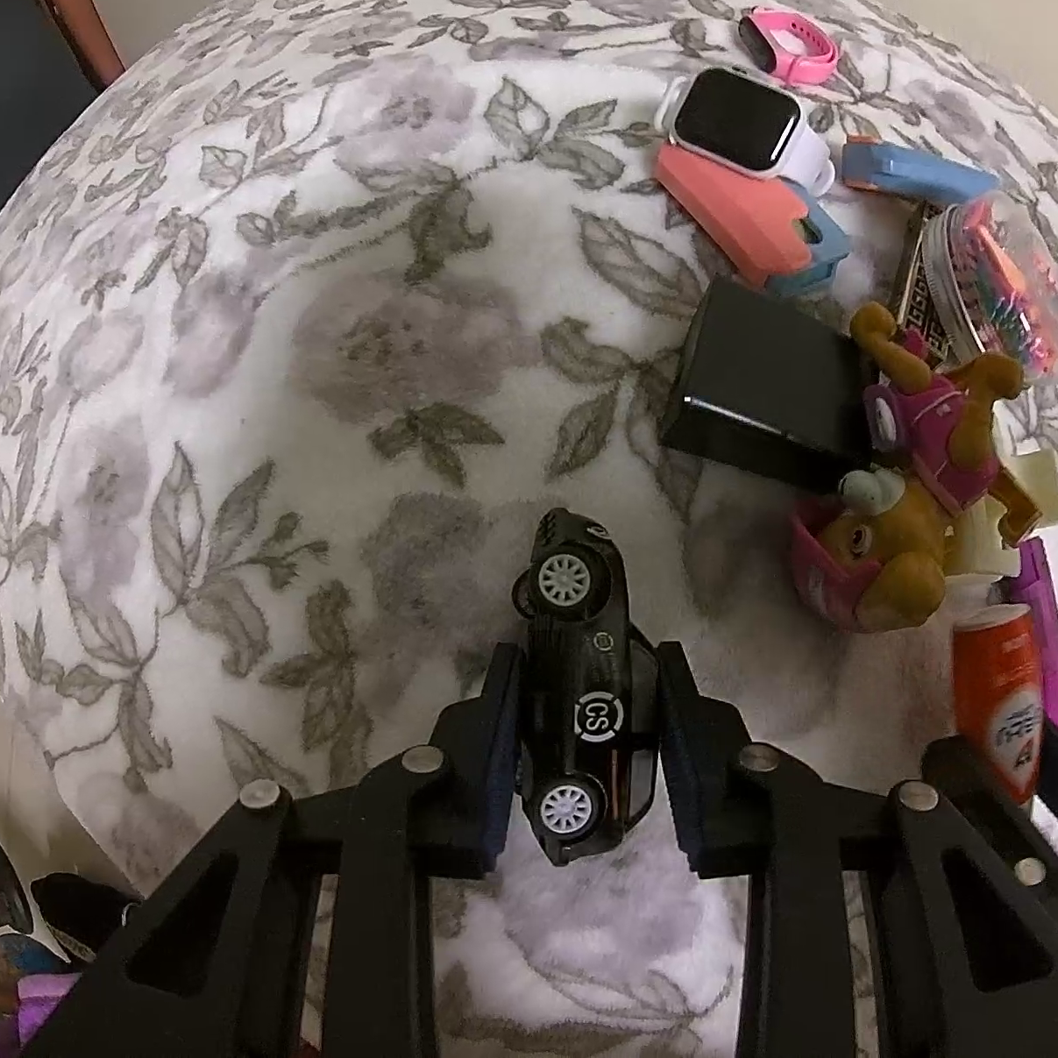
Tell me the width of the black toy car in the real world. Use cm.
2.7cm

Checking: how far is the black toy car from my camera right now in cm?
9.6cm

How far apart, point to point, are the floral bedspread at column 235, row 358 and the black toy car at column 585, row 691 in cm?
15.6cm

